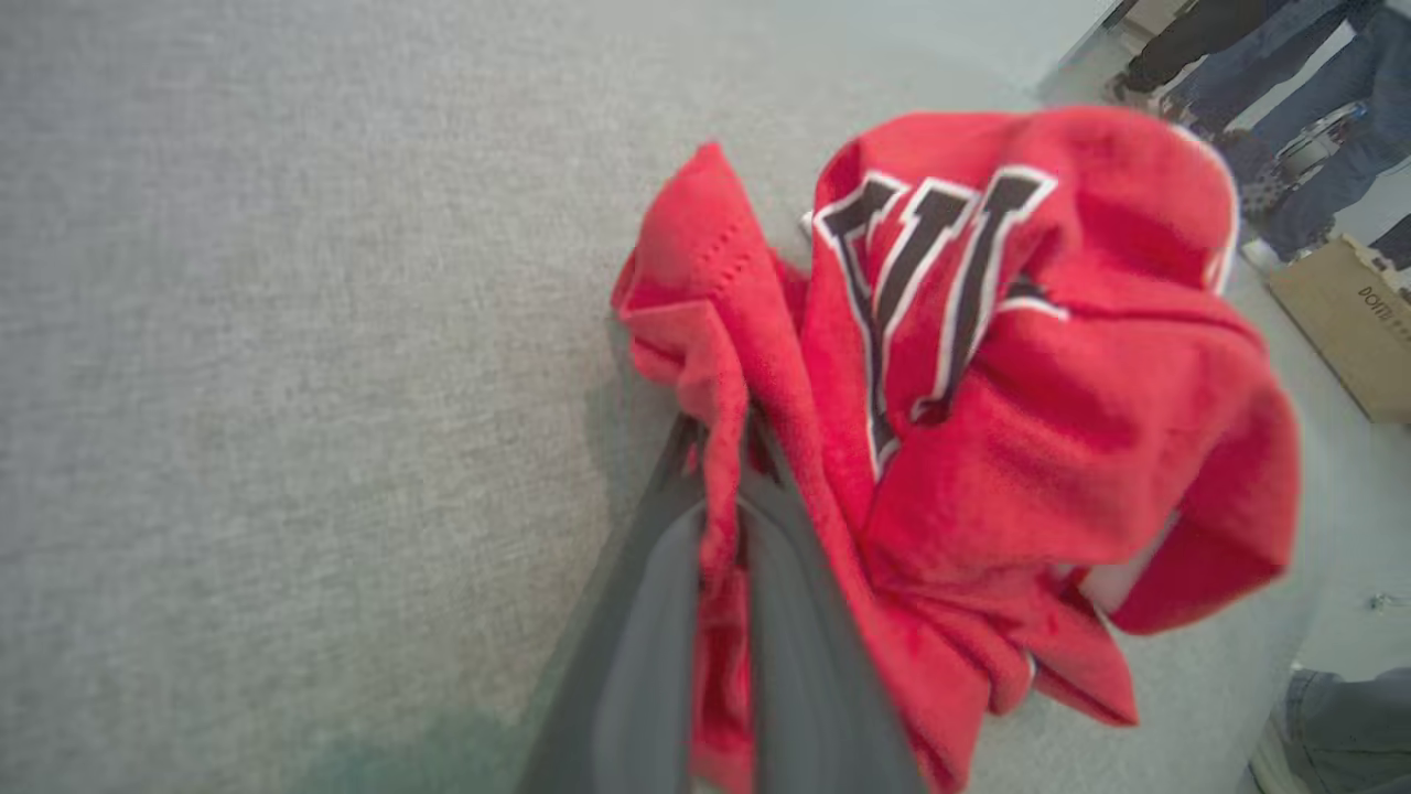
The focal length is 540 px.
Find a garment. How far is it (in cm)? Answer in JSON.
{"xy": [1006, 378], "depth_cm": 9.6}
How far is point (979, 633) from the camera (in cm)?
11.0
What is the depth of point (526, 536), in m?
0.113
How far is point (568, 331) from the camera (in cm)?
13.9
